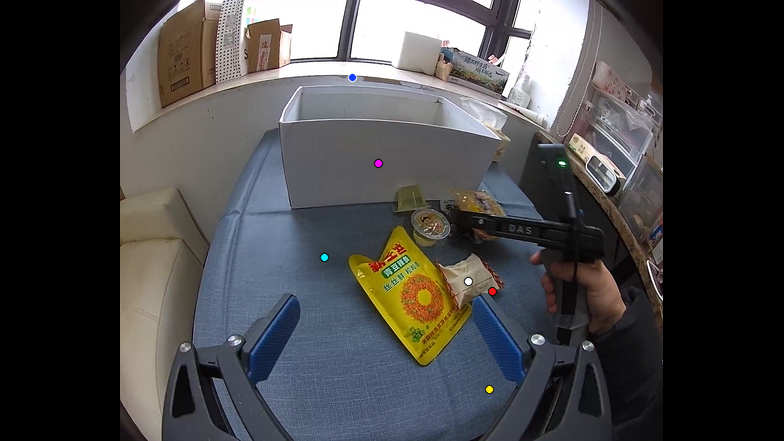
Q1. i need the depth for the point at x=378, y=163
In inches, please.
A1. about 9.2 inches

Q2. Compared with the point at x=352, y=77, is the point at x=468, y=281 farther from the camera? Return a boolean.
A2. false

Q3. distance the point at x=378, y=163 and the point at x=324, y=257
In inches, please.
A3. about 4.9 inches

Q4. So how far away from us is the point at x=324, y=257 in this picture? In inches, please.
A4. about 8.6 inches

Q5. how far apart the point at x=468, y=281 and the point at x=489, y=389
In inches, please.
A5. about 4.8 inches

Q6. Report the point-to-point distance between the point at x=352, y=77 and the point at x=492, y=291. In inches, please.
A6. about 19.2 inches

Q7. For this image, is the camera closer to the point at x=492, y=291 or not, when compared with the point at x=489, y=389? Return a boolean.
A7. false

